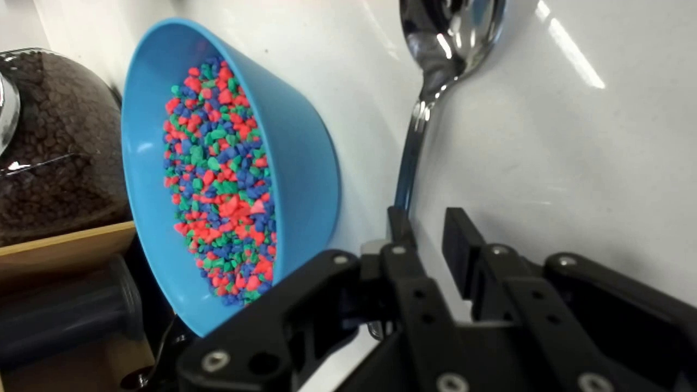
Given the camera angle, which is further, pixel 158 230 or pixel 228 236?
pixel 158 230

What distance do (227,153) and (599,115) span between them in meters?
0.18

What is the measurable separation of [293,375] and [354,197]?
0.14m

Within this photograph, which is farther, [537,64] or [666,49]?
[537,64]

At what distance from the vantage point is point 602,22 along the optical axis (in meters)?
0.13

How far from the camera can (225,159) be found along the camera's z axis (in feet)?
0.76

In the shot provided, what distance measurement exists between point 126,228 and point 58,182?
0.290 feet

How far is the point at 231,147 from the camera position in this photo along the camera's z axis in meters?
0.23

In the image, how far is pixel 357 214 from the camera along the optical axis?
224mm

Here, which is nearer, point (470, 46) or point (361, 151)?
point (470, 46)

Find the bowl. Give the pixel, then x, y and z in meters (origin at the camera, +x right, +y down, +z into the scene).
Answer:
(304,164), at (-0.022, -0.016, 0.186)

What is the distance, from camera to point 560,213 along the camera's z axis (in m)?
0.15

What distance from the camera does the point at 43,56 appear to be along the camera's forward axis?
0.38 meters

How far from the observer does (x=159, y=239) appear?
0.28 m

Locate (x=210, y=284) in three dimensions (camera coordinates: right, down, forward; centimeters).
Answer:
(-9.3, 5.7, 26.3)

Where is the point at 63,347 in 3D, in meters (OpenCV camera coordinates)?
(-0.276, 0.144, 0.383)

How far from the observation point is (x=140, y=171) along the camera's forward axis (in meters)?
0.28

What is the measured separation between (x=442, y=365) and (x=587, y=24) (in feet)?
0.41
